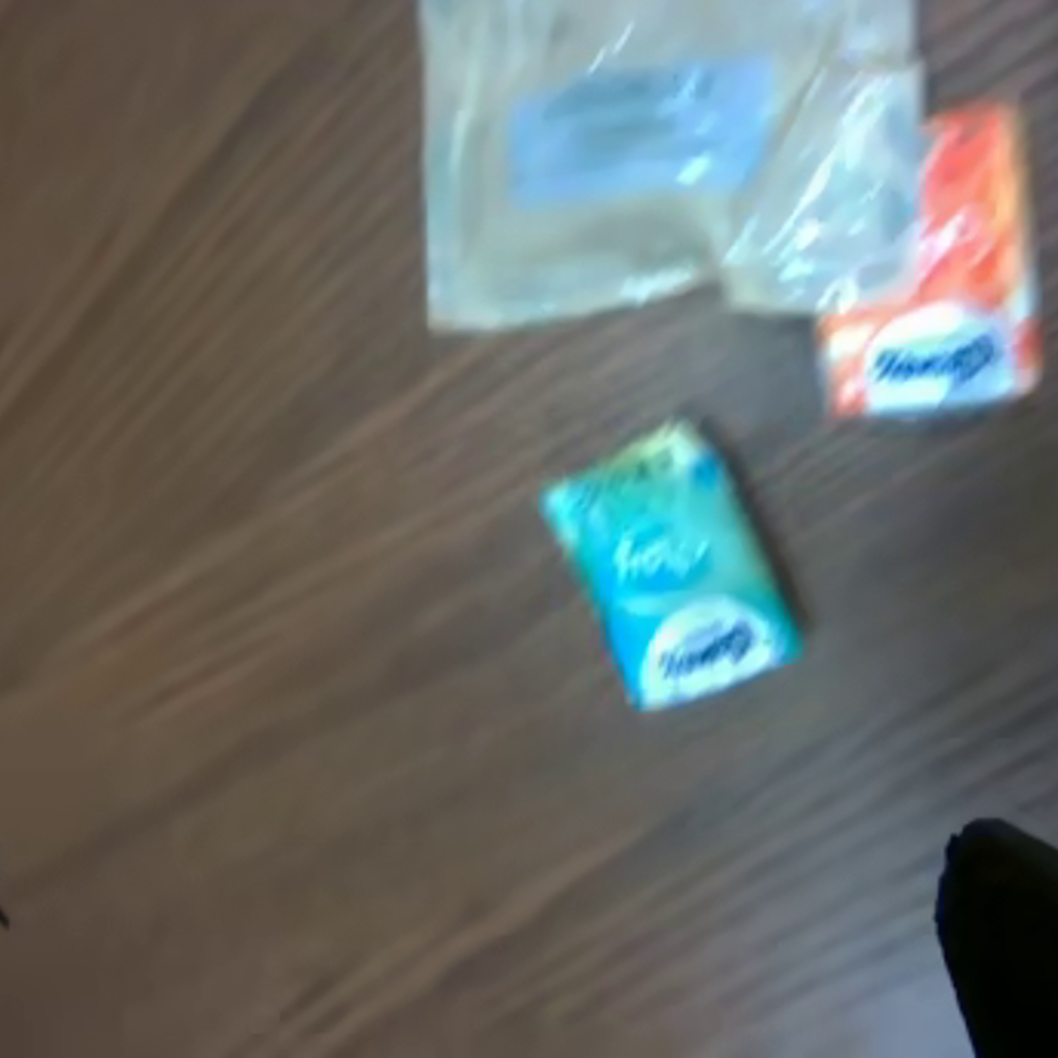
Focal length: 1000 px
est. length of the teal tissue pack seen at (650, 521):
72 mm
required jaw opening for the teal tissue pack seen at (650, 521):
47 mm
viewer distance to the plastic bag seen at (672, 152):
268 mm
